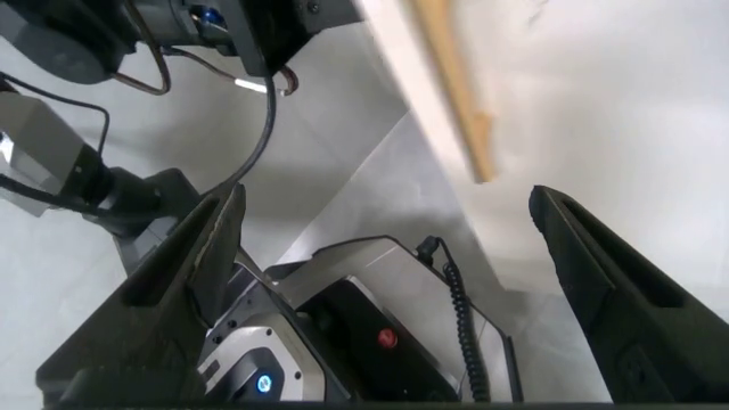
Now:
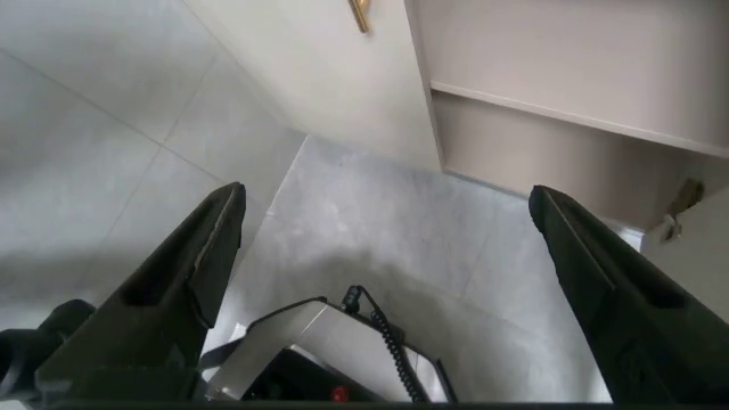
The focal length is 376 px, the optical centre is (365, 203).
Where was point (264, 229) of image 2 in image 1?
[354, 165]
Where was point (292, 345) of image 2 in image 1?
[351, 277]
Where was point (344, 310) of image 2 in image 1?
[415, 256]
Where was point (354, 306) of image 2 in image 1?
[428, 258]
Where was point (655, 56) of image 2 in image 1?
out of view
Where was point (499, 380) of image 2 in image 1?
[578, 381]
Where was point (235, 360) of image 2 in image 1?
[295, 278]
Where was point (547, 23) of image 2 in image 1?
out of view
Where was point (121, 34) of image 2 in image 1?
out of view
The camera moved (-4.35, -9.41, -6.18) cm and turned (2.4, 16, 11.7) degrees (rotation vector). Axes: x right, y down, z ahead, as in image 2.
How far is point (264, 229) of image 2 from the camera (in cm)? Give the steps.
In image 1: (354, 165)
Lens distortion: small
Corrected for the turn = (354, 165) rotated by (-2.4, -16, -11.7) degrees = (240, 194)
Shift in y = 194 - 229 = -35 px
Pixels from centre = 194 - 203 = -9 px
Depth = (focal length * move down - pixels from centre * move ahead) / shift = (376 * (-9.41) - (-9) * (-6.18)) / (-35) = (-3538.16 - 55.62) / (-35) = -3593.78 / (-35) = 102.7 cm
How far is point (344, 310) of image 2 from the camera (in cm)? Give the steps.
In image 1: (415, 256)
Lens distortion: small
Corrected for the turn = (415, 256) rotated by (-2.4, -16, -11.7) degrees = (321, 271)
Shift in y = 271 - 310 = -39 px
Pixels from centre = 271 - 203 = 68 px
Depth = (focal length * move down - pixels from centre * move ahead) / shift = (376 * (-9.41) - 68 * (-6.18)) / (-39) = (-3538.16 - (-420.24)) / (-39) = -3117.92 / (-39) = 79.9 cm
